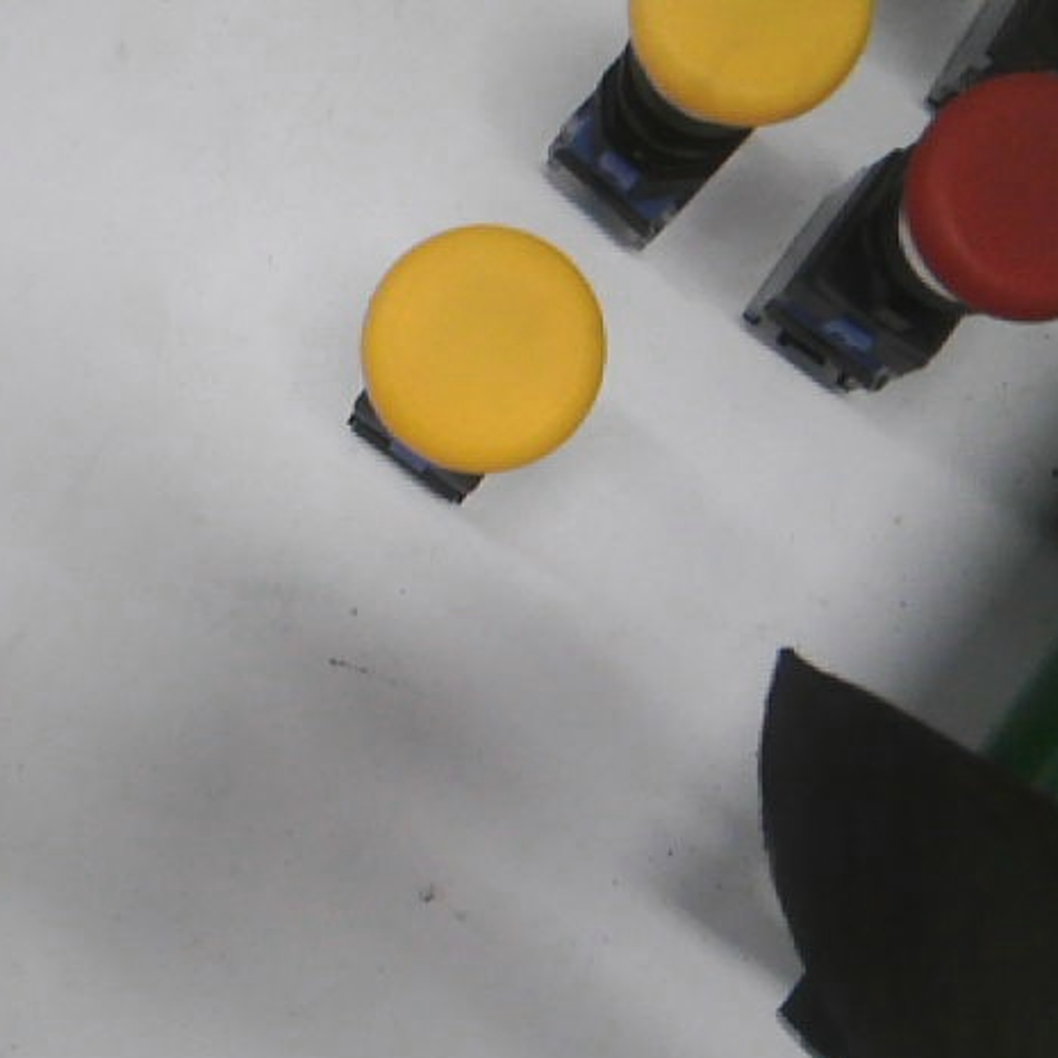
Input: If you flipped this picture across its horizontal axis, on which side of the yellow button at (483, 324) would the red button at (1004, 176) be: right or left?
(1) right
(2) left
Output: 1
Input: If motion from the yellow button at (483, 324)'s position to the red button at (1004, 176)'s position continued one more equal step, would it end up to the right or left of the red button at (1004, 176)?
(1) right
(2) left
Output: 1
